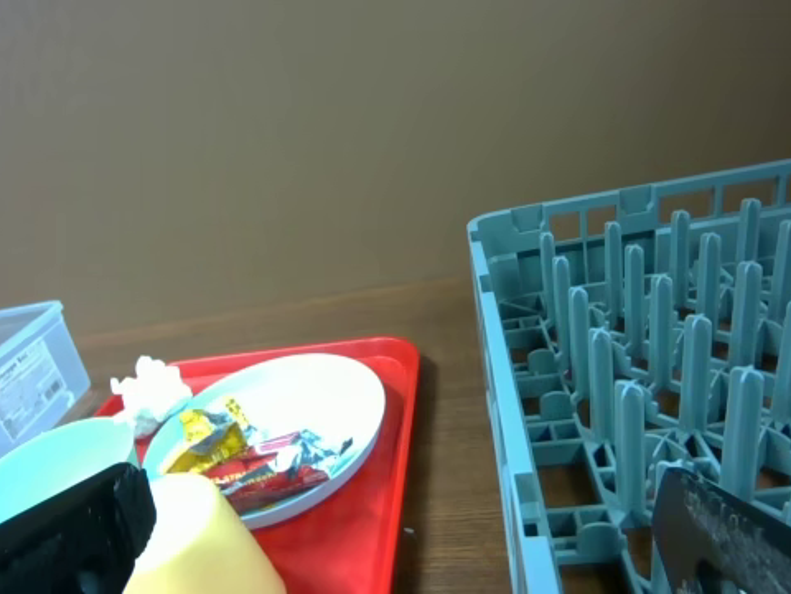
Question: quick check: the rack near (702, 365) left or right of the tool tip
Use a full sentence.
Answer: To grasp the rack near (702, 365), the jaws have to slide right.

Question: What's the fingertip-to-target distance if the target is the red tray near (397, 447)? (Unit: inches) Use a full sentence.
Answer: The distance from the fingertips to the red tray near (397, 447) is 11.4 inches.

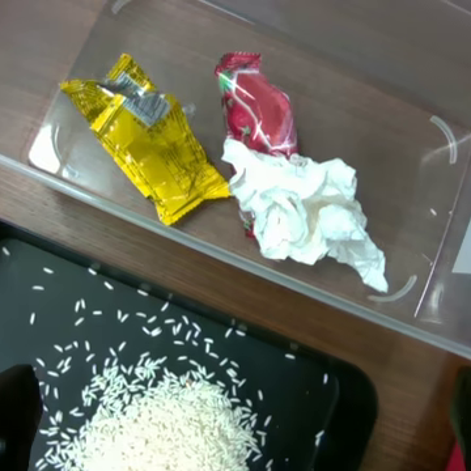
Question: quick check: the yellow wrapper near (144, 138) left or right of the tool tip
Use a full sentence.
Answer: To grasp the yellow wrapper near (144, 138), the jaws have to slide left.

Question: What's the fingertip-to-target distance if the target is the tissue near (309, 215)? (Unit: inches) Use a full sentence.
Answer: The distance from the fingertips to the tissue near (309, 215) is 6.5 inches.

